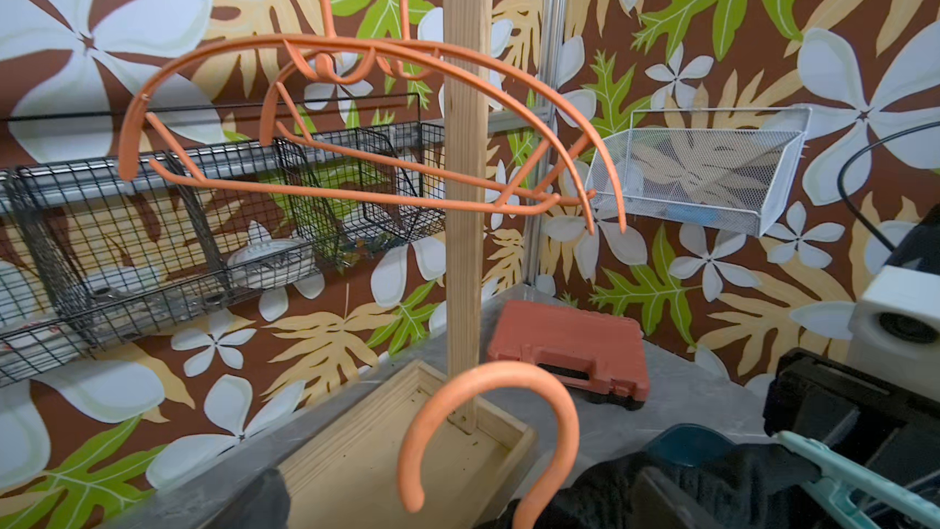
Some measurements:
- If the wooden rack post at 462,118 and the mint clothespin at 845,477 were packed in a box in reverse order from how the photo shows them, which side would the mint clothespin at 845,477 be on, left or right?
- Left
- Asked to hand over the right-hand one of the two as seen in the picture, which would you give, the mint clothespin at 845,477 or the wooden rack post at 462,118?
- The mint clothespin
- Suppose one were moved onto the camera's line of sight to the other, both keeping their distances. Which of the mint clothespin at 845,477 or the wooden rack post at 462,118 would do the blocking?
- The mint clothespin
